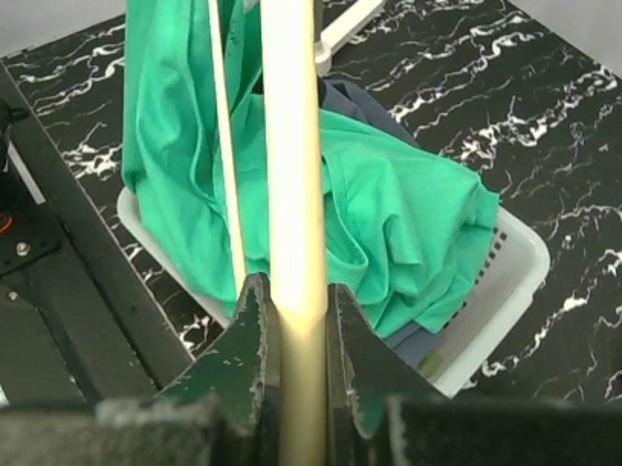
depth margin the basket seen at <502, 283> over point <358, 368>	48.9 centimeters
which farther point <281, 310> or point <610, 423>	Point <281, 310>
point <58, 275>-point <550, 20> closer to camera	Point <58, 275>
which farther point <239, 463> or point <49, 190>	Point <49, 190>
